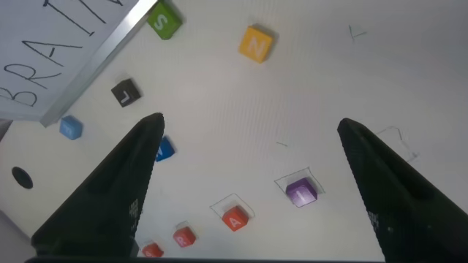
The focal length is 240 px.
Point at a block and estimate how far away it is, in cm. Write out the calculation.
Pixel: (256, 44)
Edge pixels: (243, 38), (268, 51)
Span in the image = sqrt((268 - 243)**2 + (51 - 38)**2) = 28 px
Real span ~ 3.0 cm
Depth = focal length * real span / span in the image = 240 * 3.0 / 28 = 25.7 cm
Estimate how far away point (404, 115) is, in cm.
25.1
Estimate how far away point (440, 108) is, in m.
0.24
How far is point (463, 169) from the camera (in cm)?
25.5
